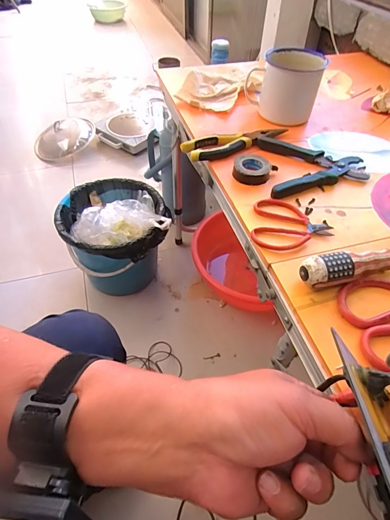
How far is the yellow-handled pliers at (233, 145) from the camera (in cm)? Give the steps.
Edges: (181, 152), (287, 129)
Real size across the view ≈ 17.7 cm
Size in the image = sqrt((287 - 181)^2 + (152 - 129)^2) = 108 px
Focal length ≈ 330 px
Depth = focal length * real size / size in the image = 330 * 17.7 / 108 = 54.1 cm
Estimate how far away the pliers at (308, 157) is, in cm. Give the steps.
Edges: (271, 196), (369, 174)
Real size across the view ≈ 15.3 cm
Size in the image = sqrt((369 - 271)^2 + (196 - 174)^2) = 100 px
Depth = focal length * real size / size in the image = 330 * 15.3 / 100 = 50.5 cm
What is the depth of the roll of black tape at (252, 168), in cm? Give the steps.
Edges: (232, 169), (278, 169)
Real size across the view ≈ 6.8 cm
Size in the image = 278 - 232 = 46 px
Depth = focal length * real size / size in the image = 330 * 6.8 / 46 = 48.8 cm
